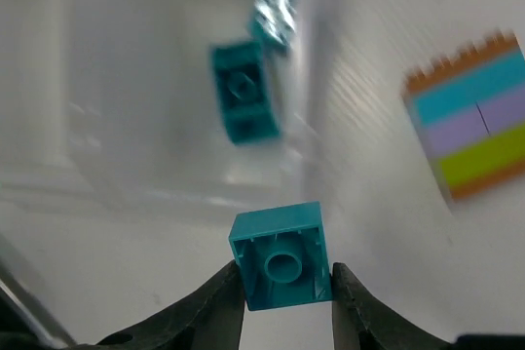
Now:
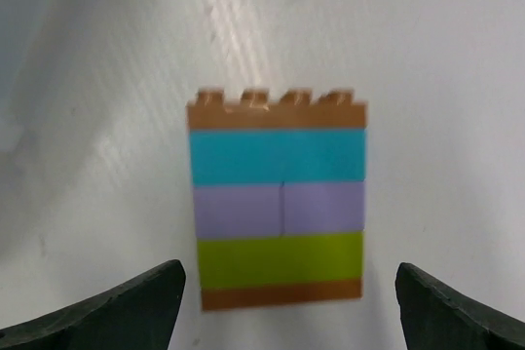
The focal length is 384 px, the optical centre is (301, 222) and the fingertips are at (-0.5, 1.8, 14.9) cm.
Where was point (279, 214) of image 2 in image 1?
[482, 122]
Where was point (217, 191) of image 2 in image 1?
[439, 124]
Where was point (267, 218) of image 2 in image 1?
[475, 128]
